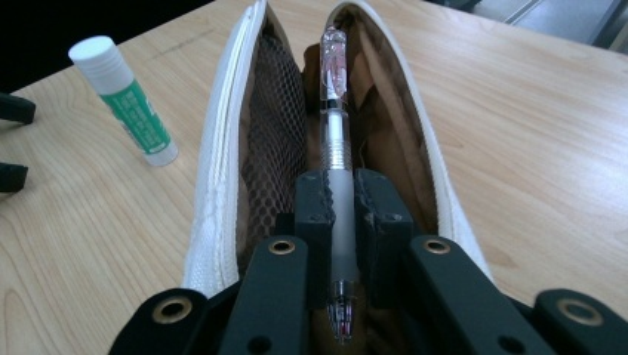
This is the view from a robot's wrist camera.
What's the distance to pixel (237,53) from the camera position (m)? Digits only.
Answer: 0.139
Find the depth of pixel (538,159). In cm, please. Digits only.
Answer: 22.1
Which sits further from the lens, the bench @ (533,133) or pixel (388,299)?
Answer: bench @ (533,133)
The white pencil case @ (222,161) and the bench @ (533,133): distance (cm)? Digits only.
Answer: 23.2
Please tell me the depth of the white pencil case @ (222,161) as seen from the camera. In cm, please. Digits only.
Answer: 11.1
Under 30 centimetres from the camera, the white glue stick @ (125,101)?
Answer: Yes
